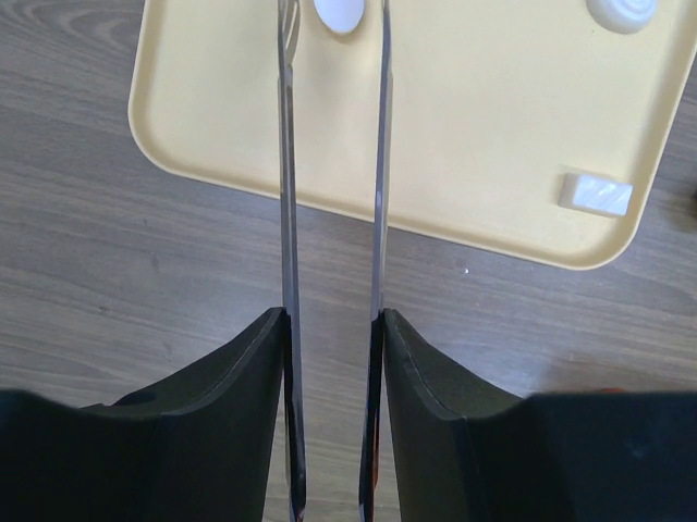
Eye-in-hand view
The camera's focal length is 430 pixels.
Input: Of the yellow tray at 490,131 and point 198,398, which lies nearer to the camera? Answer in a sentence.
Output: Of the yellow tray at 490,131 and point 198,398, the shallower in depth is point 198,398.
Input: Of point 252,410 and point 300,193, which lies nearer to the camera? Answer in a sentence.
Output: Of point 252,410 and point 300,193, the shallower in depth is point 252,410.
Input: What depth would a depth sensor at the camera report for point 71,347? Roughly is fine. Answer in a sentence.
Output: The range from the camera to point 71,347 is 28 centimeters.
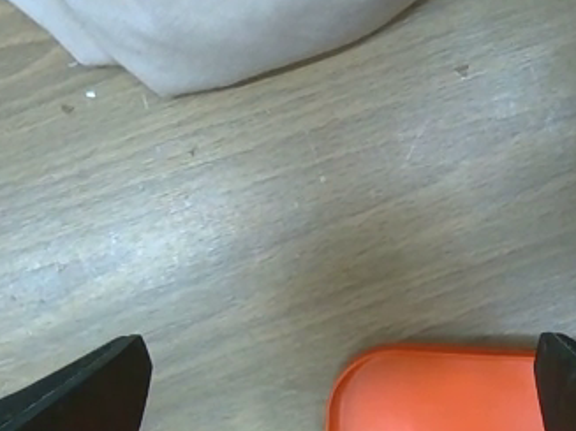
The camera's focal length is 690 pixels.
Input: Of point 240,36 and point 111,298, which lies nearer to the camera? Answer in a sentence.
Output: Of point 240,36 and point 111,298, the shallower in depth is point 240,36.
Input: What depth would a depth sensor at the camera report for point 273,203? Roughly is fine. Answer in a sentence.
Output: The range from the camera to point 273,203 is 23 centimeters.
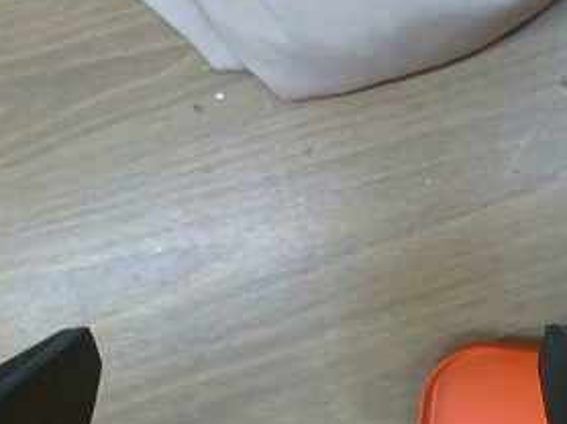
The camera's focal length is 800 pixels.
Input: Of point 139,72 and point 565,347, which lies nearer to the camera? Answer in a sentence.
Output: Of point 139,72 and point 565,347, the shallower in depth is point 565,347.
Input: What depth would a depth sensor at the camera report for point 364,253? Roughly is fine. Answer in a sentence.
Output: The range from the camera to point 364,253 is 28 centimeters.
